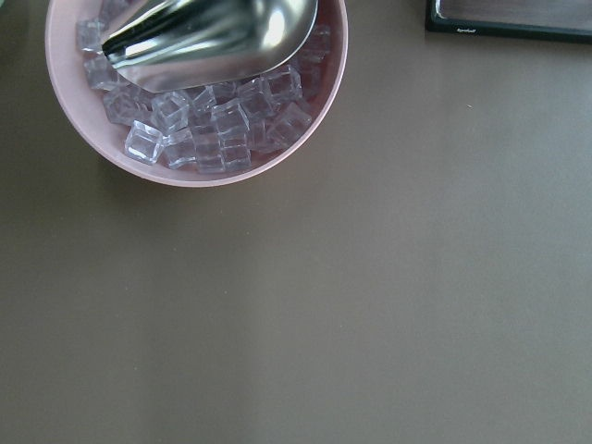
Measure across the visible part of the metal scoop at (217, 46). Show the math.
Actual size ≈ 13.9 cm
Opposite edges: (103, 46), (300, 46)
Size in the image = 300 − 103 = 197 px
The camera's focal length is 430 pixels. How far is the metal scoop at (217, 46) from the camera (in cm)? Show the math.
Depth = focal length × actual size ÷ size in the image = 430 × 13.9 ÷ 197 = 30.3 cm
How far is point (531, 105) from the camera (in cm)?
37.7
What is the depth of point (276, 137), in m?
0.315
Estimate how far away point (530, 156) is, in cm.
37.6
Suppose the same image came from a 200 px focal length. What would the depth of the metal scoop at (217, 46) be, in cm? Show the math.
Depth = focal length × actual size ÷ size in the image = 200 × 13.9 ÷ 197 = 14.1 cm
